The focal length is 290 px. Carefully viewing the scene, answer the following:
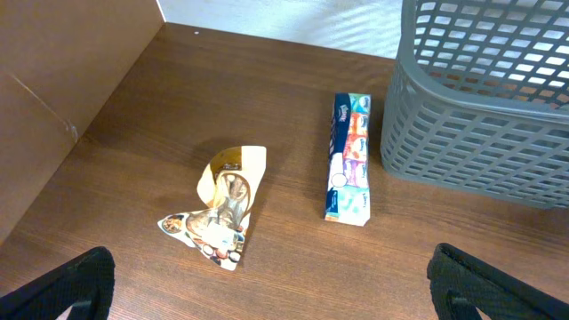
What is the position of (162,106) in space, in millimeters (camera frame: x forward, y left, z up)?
(662, 283, 125)

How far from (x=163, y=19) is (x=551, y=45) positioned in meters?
0.907

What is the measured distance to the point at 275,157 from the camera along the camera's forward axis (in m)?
0.592

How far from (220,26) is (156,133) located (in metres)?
0.361

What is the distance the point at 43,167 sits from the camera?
55.4 cm

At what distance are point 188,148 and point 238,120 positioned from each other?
123 mm

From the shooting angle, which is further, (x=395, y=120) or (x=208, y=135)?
(x=208, y=135)

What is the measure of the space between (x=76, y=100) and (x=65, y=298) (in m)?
0.661

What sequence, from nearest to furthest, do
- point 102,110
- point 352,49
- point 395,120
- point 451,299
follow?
1. point 451,299
2. point 395,120
3. point 102,110
4. point 352,49

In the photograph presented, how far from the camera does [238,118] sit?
0.642 m

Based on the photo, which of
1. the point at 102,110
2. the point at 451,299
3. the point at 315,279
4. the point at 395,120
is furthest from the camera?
the point at 102,110

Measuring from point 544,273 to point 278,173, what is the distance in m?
0.484

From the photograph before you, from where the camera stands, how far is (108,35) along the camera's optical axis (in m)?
0.634

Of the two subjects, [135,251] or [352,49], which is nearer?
[135,251]

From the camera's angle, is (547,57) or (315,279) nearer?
(315,279)

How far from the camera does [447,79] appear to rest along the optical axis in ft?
2.075

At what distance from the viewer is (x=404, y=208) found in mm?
535

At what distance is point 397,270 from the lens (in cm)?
48.2

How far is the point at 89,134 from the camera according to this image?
24.65 inches

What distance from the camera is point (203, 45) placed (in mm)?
762

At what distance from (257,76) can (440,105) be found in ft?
1.559

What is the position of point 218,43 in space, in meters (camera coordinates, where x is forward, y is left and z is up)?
(0.767, 0.179, 0.313)

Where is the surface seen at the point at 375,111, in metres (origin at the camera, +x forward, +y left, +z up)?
(0.648, -0.202, 0.110)
